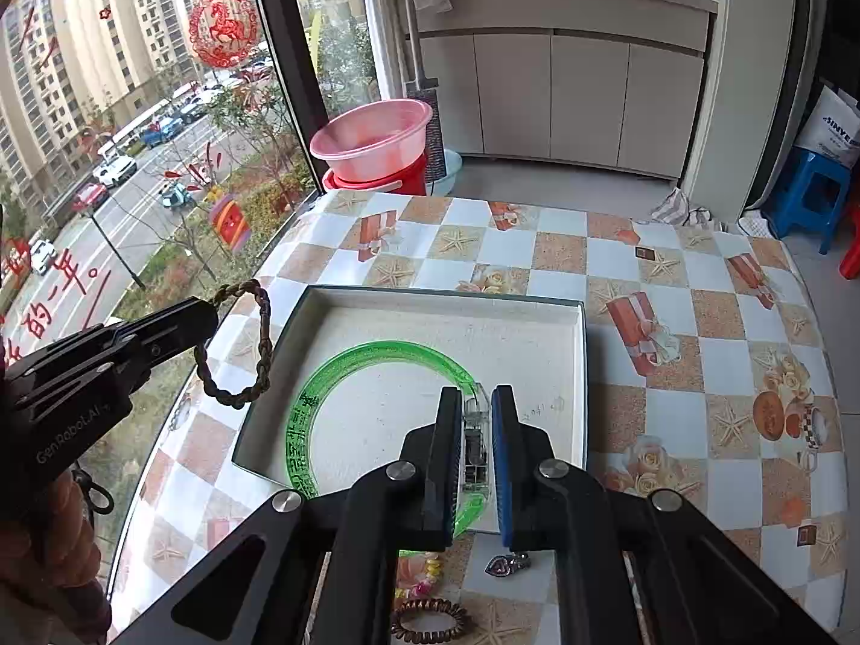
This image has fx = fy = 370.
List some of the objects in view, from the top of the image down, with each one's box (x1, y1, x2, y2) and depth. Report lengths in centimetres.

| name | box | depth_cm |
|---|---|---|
| pink plastic basin | [310, 99, 433, 183] | 118.8 |
| red plastic bucket | [322, 153, 427, 195] | 107.3 |
| white cloth | [649, 187, 723, 230] | 130.1 |
| white rectangular tray | [232, 286, 587, 494] | 34.9 |
| colorful beaded bracelet | [395, 552, 442, 600] | 21.7 |
| silver heart pendant | [485, 552, 532, 577] | 22.5 |

